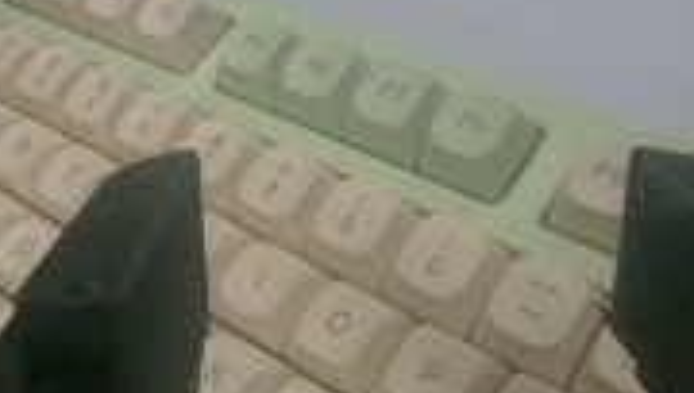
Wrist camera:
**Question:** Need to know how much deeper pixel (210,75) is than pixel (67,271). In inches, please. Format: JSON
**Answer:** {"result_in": 4.9}

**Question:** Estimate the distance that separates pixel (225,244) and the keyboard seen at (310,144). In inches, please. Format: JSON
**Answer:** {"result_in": 1.2}

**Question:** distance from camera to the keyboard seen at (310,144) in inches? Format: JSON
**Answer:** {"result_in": 7.0}

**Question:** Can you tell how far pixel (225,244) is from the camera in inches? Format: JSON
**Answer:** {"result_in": 6.5}

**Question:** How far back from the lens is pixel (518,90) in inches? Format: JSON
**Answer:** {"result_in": 6.9}

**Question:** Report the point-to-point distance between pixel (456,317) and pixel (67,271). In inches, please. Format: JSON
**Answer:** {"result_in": 3.2}

